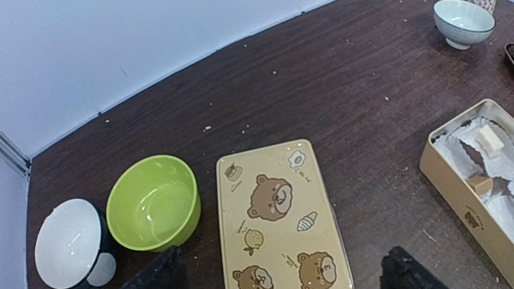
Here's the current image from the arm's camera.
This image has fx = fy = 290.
If the hand keeps moving straight where it points, how far until the fingertips are level with the lid near x=283, y=251? Answer: Approx. 4.5 inches
How far is the green bowl near x=153, y=205 from where the fingertips are? Answer: Approx. 10.7 inches
